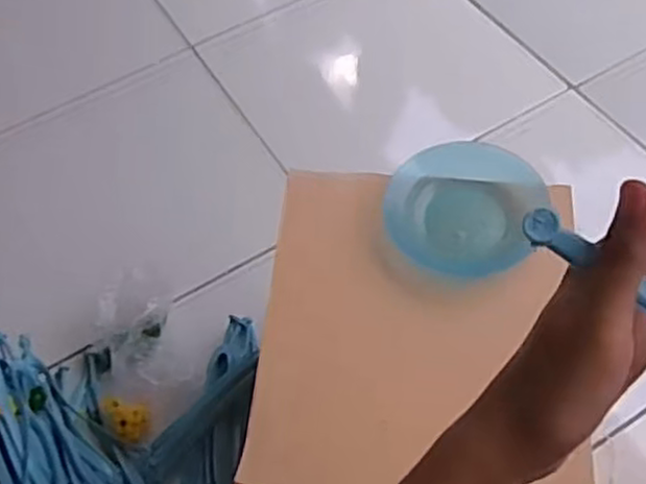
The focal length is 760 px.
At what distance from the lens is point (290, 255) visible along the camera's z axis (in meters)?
0.604

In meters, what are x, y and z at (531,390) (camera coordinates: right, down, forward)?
(0.073, 0.052, 0.262)

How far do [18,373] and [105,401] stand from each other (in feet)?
0.289

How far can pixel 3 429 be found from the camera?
2.400ft

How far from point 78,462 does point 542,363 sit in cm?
60.3

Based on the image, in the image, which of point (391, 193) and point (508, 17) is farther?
point (508, 17)

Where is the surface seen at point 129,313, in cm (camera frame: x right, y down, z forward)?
(-21.3, 7.9, 84.9)

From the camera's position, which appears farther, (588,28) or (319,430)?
(588,28)

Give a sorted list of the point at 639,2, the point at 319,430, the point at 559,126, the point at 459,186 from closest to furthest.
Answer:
the point at 319,430, the point at 459,186, the point at 559,126, the point at 639,2

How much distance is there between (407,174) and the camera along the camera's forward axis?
61.6cm

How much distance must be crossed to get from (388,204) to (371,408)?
16.6cm

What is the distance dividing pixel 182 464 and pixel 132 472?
0.053 metres

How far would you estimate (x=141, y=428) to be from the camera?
784mm

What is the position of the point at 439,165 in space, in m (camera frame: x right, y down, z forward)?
(0.096, -0.063, 0.617)

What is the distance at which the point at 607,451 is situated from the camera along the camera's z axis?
0.722 metres

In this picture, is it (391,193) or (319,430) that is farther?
(391,193)

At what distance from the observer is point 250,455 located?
20.66 inches

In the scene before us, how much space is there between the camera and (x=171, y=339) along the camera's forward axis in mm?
831

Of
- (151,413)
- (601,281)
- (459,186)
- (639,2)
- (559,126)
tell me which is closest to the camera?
(601,281)

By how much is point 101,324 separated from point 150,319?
0.054 metres

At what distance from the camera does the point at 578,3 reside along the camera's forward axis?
1.248 metres

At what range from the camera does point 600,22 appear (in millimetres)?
1248

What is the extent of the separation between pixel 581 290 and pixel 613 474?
53.2cm
